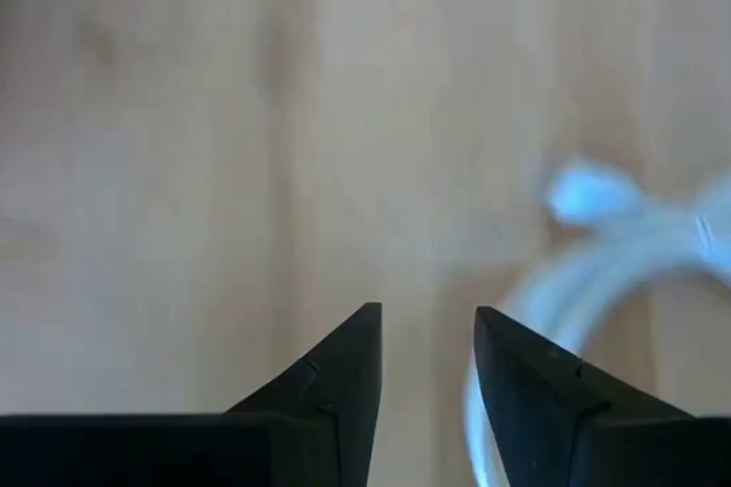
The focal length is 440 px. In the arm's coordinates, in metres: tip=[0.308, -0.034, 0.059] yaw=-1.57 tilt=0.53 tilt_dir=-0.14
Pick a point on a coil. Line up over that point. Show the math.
Coil: pixel (657, 283)
Spot straight below the gripper: (403, 325)
Gap right in the image ≈ 0.104 m
Gap up in the image ≈ 0.016 m
Image right, in the arm's axes = (cos(yaw), sin(yaw)) = (cos(-1.57), sin(-1.57)) = (0.001, -1.000)
Image up, in the arm's axes = (-sin(yaw), cos(yaw)) = (1.000, 0.001)
Move = gap right × image right + gap up × image up = 0.104 × (0.001, -1.000) + 0.016 × (1.000, 0.001) = (0.016, -0.104) m
Goal = tip + move = (0.308, -0.034) + (0.016, -0.104) = (0.324, -0.138) m
Length of the move = √(0.016² + (-0.104)²) = 0.105 m
Already lined up (within 0.02 m)? 0.105 ≥ 0.02, so no
